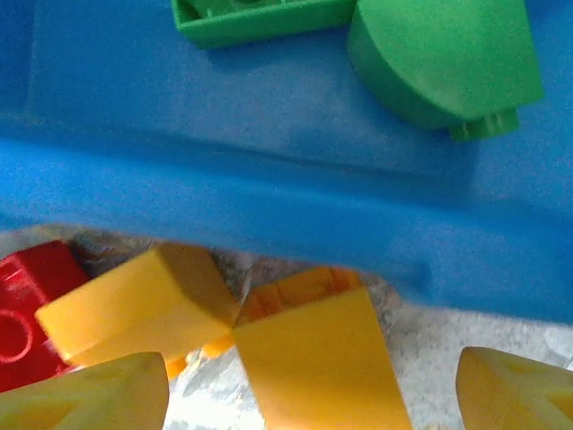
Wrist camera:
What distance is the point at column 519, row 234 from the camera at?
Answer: It's 63 mm away.
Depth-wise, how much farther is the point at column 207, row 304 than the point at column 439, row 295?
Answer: 38 mm behind.
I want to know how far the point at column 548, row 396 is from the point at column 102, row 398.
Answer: Estimated: 74 mm.
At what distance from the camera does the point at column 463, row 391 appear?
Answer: The point at column 463, row 391 sits about 89 mm away.
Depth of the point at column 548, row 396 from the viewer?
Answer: About 67 mm.
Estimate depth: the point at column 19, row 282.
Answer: Close to 108 mm.
